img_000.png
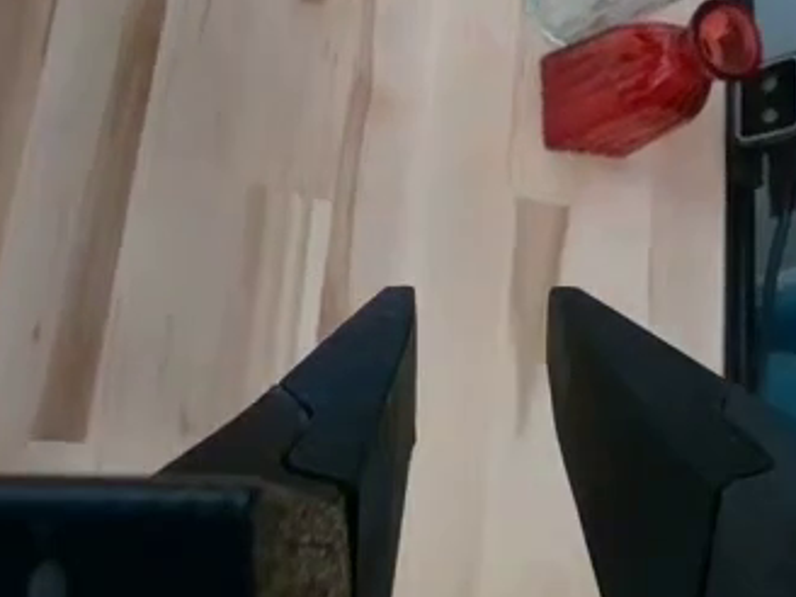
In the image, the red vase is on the right.
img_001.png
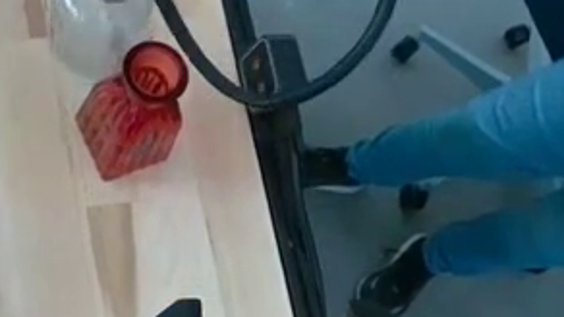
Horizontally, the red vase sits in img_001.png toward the left.
